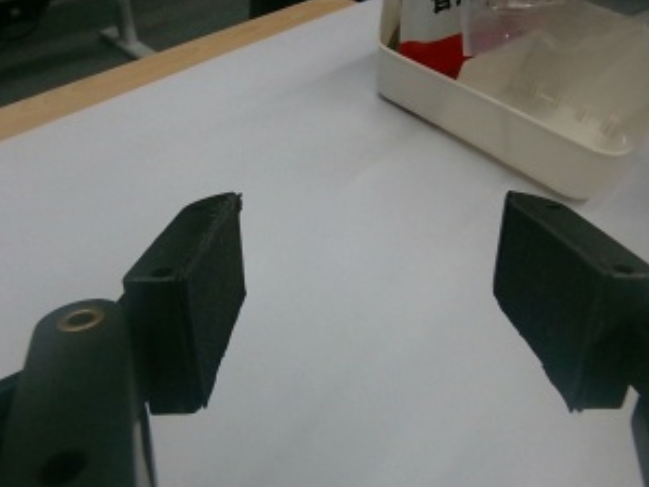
### How far is the surface at (381,395) from where the picture was taken?
~9.4 inches

### Checking: how far is the surface at (115,382) from my camera right now?
~2.4 inches

### How far is the surface at (72,234) from the surface at (115,382)?
~10.5 inches

### which of the surface at (442,182) and the surface at (591,379) does the camera see from farther away
the surface at (442,182)

### Depth estimate for the surface at (169,208), please.
~12.3 inches

### Please tell me the depth of the surface at (72,234) as seen from the camera.
~11.5 inches

